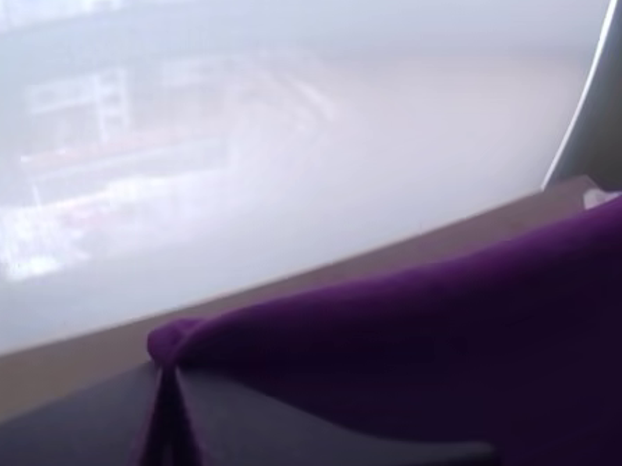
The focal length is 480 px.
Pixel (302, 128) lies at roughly 667 mm from the camera.
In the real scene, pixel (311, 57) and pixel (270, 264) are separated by 378 mm, point to point.
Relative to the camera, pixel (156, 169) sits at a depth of 580 mm.
